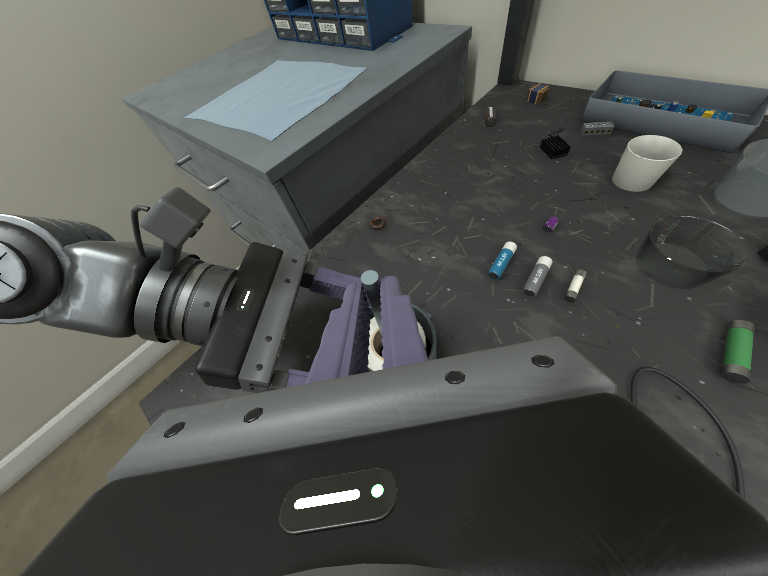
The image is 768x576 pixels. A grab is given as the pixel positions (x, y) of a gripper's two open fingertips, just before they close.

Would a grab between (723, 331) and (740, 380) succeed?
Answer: No

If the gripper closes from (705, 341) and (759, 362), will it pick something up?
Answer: Yes

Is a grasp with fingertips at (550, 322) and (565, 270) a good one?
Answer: No

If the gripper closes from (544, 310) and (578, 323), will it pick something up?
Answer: No

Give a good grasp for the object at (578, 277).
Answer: [[557, 281], [590, 293]]

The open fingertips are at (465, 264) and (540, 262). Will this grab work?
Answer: No

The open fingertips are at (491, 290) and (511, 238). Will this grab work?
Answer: Yes

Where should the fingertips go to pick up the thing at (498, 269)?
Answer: [[487, 257], [517, 269]]

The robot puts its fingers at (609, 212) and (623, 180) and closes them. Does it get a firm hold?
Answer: No

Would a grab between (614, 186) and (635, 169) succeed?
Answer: Yes

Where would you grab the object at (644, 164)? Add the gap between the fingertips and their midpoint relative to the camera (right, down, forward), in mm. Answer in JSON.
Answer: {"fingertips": [[603, 176], [671, 183]], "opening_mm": 69, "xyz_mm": [311, -133, 343]}

